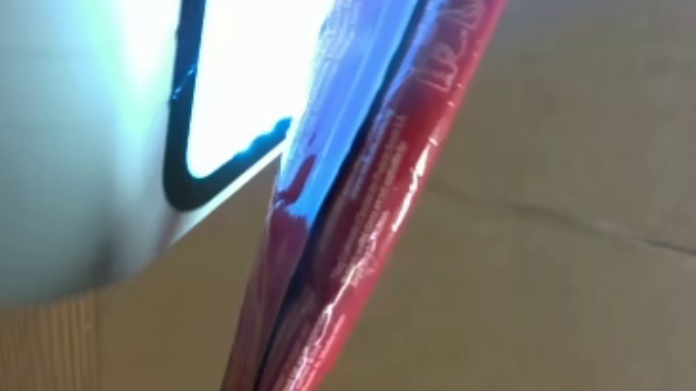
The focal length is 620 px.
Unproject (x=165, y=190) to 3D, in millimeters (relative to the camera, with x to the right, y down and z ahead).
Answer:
(-28, -1, 91)

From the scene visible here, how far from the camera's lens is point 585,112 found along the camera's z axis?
0.236 m

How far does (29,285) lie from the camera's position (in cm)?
8.3

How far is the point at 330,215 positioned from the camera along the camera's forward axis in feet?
0.263

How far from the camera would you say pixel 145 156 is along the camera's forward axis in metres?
0.083

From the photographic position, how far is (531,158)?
248 mm

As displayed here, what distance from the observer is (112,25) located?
6.7 centimetres

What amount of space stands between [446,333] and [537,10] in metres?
0.153

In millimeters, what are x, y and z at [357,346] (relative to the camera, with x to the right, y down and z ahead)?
(4, 77, 314)

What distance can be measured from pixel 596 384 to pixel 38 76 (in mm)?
304

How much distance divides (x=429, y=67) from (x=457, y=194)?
0.186 metres

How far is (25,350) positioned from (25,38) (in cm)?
17.1

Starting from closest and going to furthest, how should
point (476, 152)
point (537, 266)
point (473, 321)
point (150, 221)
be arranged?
point (150, 221) → point (476, 152) → point (537, 266) → point (473, 321)

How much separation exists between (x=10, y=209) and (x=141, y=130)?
0.065 ft

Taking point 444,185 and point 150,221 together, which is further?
point 444,185

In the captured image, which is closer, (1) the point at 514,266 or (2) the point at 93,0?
(2) the point at 93,0

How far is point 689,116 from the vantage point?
0.766 ft

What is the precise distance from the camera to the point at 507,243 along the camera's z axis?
270 mm

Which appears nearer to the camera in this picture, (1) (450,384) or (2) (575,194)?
(2) (575,194)

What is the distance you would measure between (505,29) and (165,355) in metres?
0.242

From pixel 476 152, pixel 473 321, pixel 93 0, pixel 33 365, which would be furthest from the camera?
pixel 473 321

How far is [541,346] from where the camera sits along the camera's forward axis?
11.76 inches

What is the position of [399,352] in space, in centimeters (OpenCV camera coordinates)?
(2.5, 7.9, 31.2)
